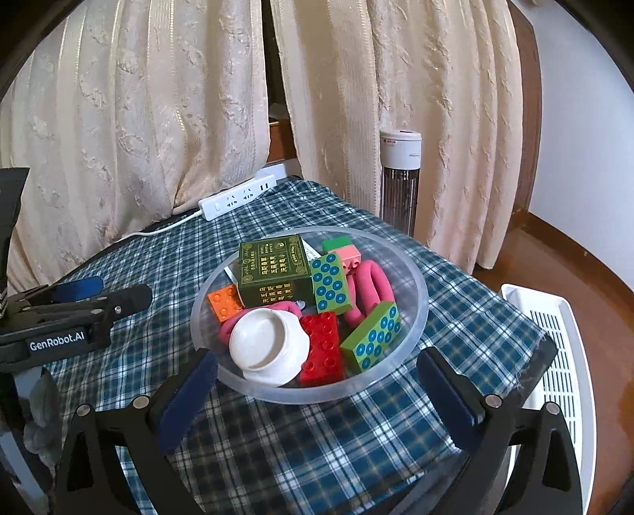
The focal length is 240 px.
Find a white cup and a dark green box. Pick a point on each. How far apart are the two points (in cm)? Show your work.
White cup: at (270, 347), depth ≈ 17.1 cm
Dark green box: at (274, 273), depth ≈ 21.1 cm
Offset across the image ≈ 5.4 cm
Depth offset = 21.1 − 17.1 = 4.0 cm
Straight-line distance = √(offset across the image² + depth offset²) = √(5.4² + 4.0²) = 6.7 cm
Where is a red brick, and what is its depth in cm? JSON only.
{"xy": [323, 347], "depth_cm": 17.8}
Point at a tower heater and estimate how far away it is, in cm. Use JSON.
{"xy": [400, 178], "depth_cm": 58.7}
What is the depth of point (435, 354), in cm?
9.3
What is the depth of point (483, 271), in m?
1.29
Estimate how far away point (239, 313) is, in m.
0.22
